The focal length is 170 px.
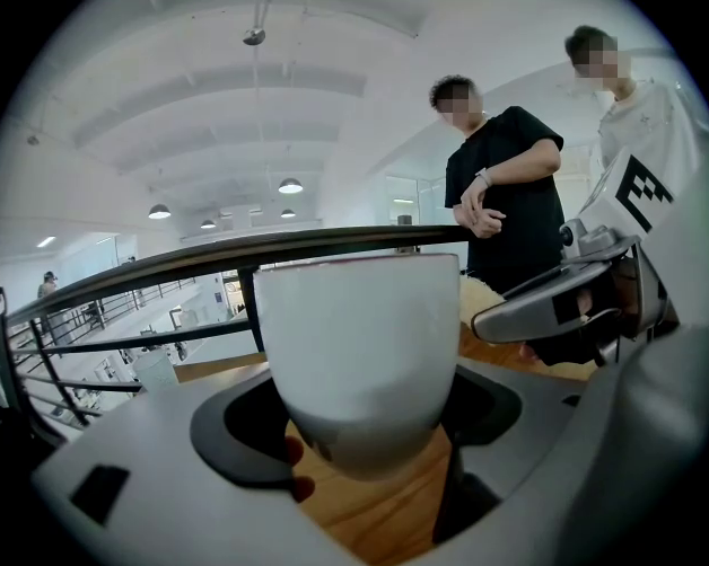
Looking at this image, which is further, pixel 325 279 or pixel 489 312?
pixel 489 312

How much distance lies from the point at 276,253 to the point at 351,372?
0.449 metres

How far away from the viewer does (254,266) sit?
422 millimetres

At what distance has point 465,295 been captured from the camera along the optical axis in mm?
129

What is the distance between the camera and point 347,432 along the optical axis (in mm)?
56

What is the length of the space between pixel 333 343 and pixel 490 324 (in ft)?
0.386

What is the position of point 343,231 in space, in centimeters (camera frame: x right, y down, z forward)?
(-3.2, -15.4, 49.7)

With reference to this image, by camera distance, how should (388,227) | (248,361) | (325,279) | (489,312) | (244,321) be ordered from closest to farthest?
(325,279) → (489,312) → (248,361) → (244,321) → (388,227)

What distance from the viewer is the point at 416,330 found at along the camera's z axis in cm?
5.1

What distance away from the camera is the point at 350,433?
0.056 metres

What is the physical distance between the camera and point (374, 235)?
0.534 metres

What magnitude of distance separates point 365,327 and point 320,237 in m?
0.457

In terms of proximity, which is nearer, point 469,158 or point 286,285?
point 286,285

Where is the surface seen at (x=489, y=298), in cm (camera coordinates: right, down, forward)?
(10.9, 1.3, 11.6)

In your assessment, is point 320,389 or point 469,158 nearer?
point 320,389

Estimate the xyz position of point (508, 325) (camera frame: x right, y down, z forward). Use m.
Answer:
(0.108, 0.030, 0.094)

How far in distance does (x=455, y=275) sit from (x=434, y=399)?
0.052 m

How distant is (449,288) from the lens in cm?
5.3

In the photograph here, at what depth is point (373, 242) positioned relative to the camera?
0.545 metres

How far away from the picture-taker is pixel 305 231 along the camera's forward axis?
1.501ft

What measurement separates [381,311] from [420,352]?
2.2 centimetres

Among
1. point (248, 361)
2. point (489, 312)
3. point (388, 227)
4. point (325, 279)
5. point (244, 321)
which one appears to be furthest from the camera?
point (388, 227)

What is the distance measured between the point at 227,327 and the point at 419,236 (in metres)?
0.715
